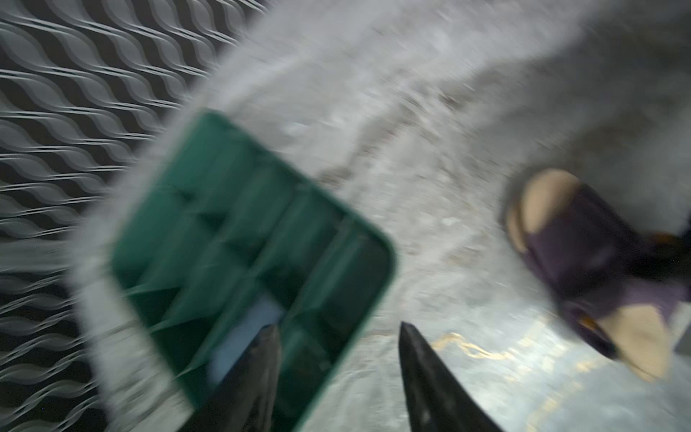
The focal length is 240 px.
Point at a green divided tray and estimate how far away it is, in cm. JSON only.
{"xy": [236, 231], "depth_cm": 29.4}
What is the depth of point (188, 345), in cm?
27.6
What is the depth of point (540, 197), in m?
0.24
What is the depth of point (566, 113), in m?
0.26
